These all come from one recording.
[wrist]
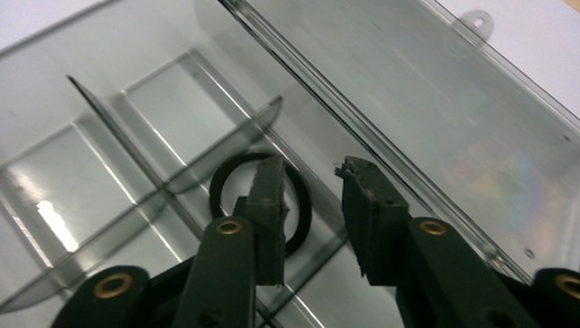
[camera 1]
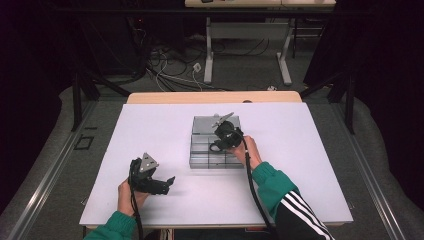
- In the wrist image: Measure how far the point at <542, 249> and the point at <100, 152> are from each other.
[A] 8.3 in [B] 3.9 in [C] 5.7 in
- A
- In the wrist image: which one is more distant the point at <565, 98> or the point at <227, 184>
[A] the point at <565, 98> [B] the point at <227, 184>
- A
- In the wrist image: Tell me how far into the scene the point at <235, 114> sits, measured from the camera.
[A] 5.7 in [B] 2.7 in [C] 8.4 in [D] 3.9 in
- A
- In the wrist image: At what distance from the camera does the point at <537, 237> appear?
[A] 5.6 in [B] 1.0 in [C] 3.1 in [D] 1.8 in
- A
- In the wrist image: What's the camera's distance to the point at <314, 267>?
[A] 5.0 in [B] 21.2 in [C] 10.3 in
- A
